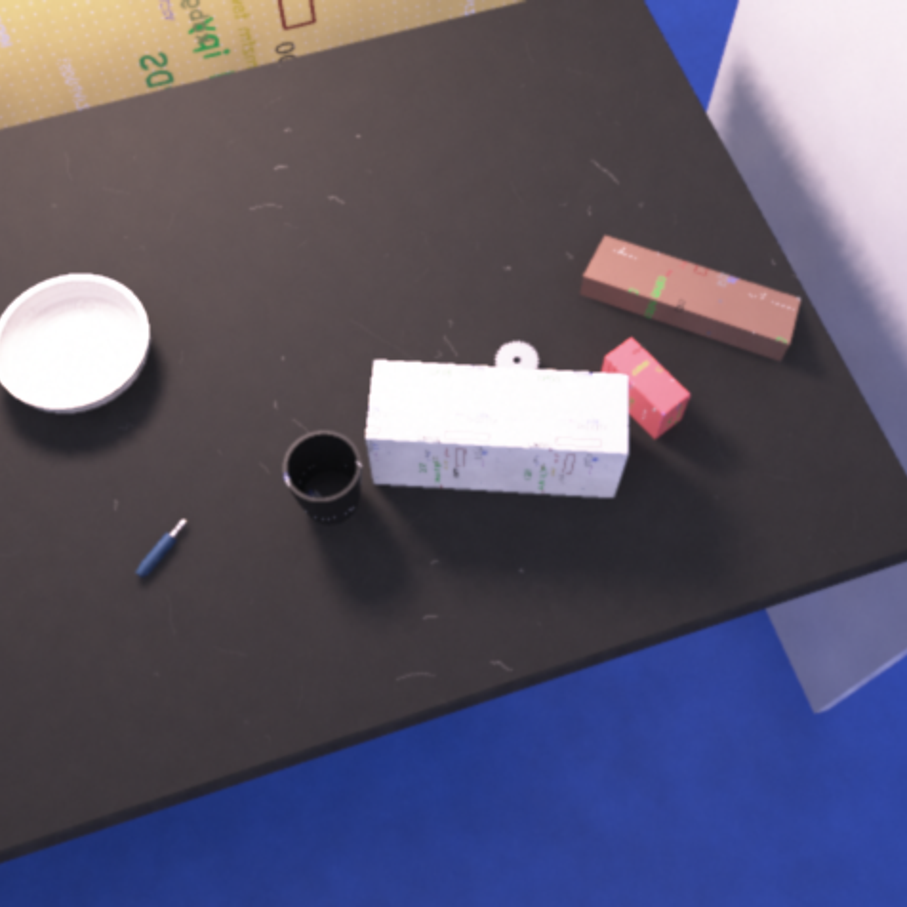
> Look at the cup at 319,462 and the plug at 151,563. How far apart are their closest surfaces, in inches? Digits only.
3.0
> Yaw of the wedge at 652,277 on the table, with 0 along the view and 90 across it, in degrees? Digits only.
68
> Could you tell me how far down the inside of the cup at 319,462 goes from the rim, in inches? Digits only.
1.9
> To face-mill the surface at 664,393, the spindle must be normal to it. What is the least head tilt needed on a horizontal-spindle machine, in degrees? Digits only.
90
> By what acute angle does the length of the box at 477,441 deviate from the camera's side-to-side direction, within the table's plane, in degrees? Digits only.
4
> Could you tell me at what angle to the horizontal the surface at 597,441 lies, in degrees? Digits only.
2
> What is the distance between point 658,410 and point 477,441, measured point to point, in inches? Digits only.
5.2
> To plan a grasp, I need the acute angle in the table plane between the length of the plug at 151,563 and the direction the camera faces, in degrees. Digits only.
35
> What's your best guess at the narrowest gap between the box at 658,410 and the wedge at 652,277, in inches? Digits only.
1.8
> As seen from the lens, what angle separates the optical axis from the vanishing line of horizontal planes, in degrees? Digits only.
65
